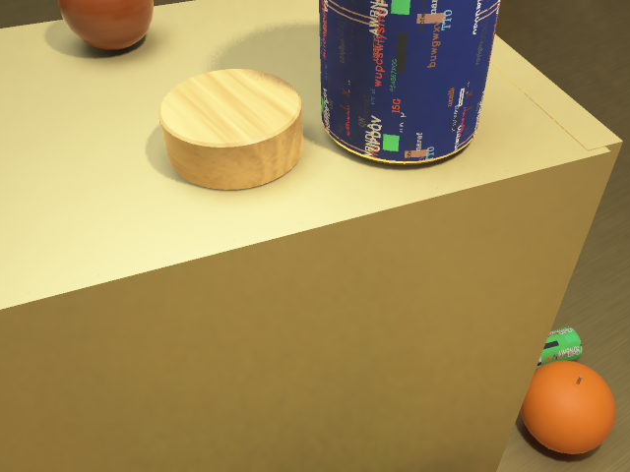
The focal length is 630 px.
From where this photo was taken, how far away is the cylinder at (232, 128)? [mm] A rough figure will do. 231 mm.
What's the z-distance of the spot at (602, 287) from the camera? [mm] A rough figure will do. 706 mm.
From this vantage point, how far off is the spot at (601, 384)? [mm] A rough figure will do. 536 mm.
In this image, which is closer: the spot at (330, 13) or the spot at (570, 354)? The spot at (330, 13).
If you stretched a string from the cylinder at (232, 128) straight to the spot at (570, 354), how long would it be? [mm] A rough figure will do. 504 mm.
How far away does the spot at (558, 330) sit from the point where this was shot? [mm] A rough figure will do. 628 mm.
Quick one: depth of the spot at (50, 178)? [mm] A rough figure will do. 246 mm.
What's the spatial distance between the spot at (447, 471) and the spot at (558, 330)? [mm] A rough figure will do. 269 mm.
